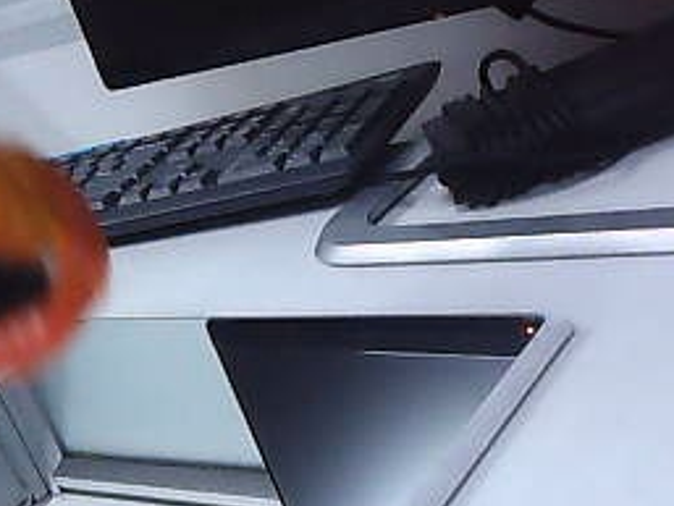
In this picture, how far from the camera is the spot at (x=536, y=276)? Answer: Maybe 0.440 meters.
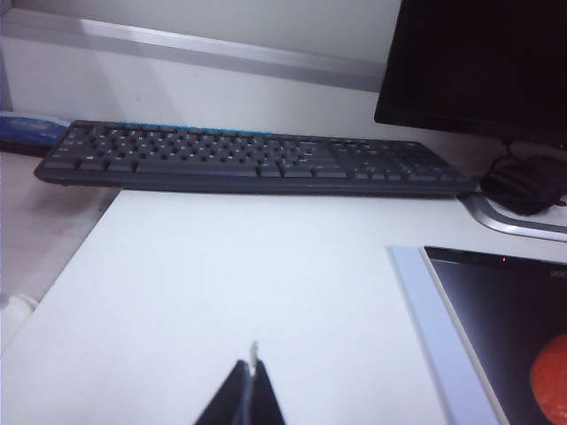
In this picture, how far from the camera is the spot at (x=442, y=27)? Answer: Maybe 0.360 meters.
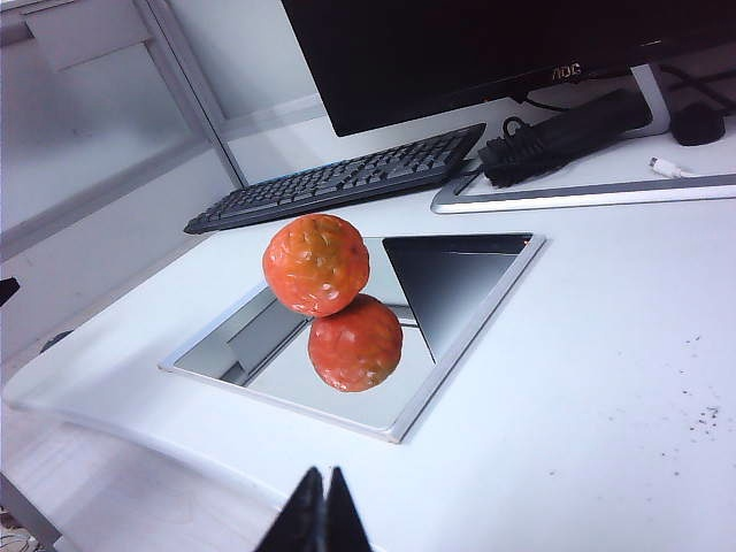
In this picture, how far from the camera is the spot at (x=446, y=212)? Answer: Maybe 0.497 meters.
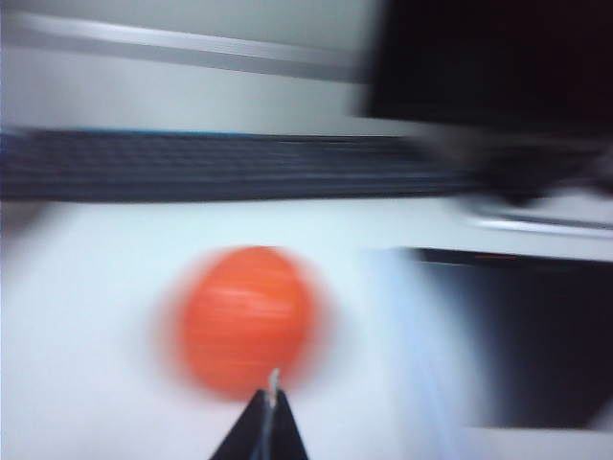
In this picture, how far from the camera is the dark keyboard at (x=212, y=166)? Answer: Maybe 0.398 meters.
